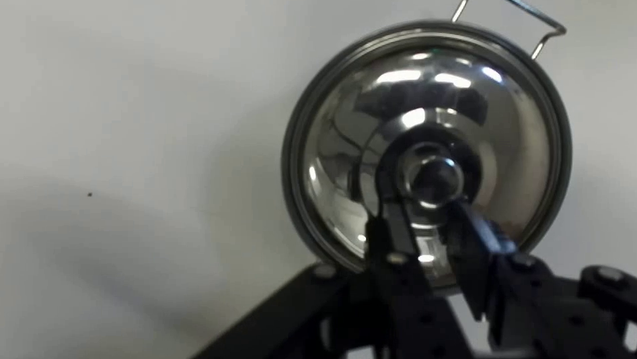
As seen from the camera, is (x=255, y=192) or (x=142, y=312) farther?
(x=142, y=312)

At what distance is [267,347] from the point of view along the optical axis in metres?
0.10

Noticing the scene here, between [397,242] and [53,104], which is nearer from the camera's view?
[397,242]

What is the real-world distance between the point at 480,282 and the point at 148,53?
0.15m

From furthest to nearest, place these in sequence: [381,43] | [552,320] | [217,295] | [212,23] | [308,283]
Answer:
[217,295] → [212,23] → [381,43] → [308,283] → [552,320]

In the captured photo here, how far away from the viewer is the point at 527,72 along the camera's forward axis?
0.16m

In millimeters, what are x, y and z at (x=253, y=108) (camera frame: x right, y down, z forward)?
(-27, -30, 208)

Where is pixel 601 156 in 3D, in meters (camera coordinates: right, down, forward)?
(0.121, -0.010, 0.207)

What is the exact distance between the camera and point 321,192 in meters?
0.18

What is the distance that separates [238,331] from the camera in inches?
3.96

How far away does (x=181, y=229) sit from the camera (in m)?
0.23

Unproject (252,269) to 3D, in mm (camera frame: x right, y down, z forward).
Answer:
(-30, 41, 229)

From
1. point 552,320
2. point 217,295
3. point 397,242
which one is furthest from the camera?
point 217,295

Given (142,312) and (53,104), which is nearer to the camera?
(53,104)

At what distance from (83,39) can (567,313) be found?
197mm

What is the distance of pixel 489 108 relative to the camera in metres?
0.16

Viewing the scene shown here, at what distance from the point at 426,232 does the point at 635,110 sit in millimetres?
107

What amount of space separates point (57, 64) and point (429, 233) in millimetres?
163

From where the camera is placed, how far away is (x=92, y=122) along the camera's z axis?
0.21 metres

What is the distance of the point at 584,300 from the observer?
0.10 m

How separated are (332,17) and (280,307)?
5.03 inches

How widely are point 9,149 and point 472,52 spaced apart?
0.635 ft

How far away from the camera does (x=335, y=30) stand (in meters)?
0.20
